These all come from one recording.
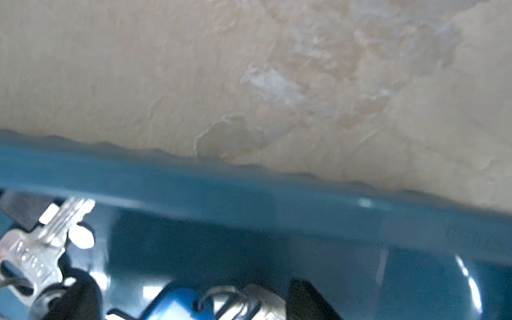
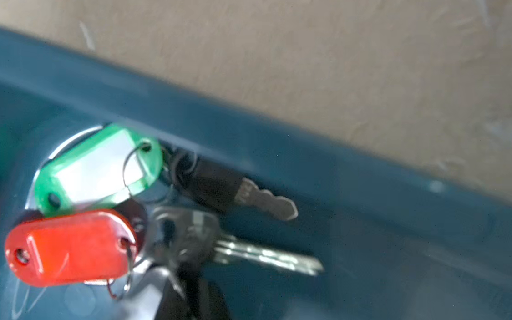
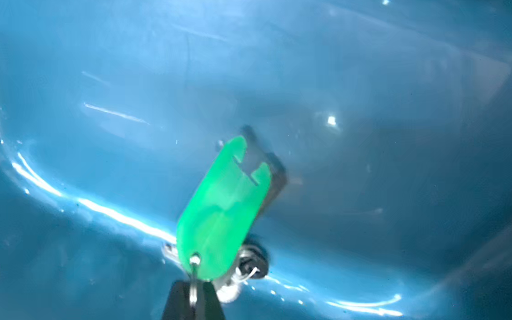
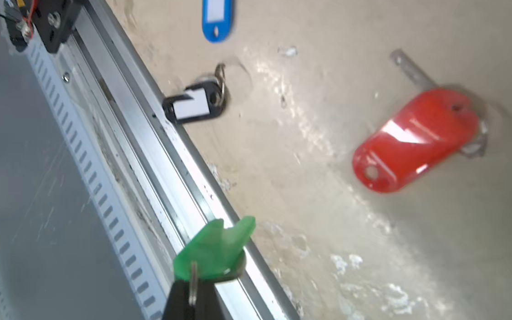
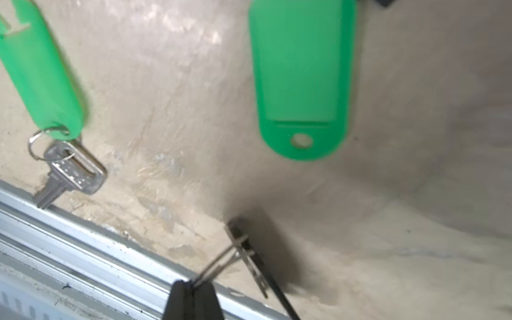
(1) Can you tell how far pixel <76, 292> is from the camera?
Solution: That's 6.7 inches.
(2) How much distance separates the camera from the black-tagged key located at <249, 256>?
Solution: Looks like 4.8 inches.
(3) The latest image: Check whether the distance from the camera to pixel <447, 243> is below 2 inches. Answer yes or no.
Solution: No.
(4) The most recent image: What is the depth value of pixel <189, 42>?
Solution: Estimated at 3.1 inches.
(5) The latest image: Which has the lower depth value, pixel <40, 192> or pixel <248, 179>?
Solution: Pixel <248, 179> is closer to the camera.
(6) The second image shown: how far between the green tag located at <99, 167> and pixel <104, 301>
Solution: 1.9 inches or so.
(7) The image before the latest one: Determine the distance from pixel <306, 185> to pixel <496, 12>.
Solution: About 3.7 inches apart.
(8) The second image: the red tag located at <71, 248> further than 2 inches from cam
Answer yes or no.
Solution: Yes.
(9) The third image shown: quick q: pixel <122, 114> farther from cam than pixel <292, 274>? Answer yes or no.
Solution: No.
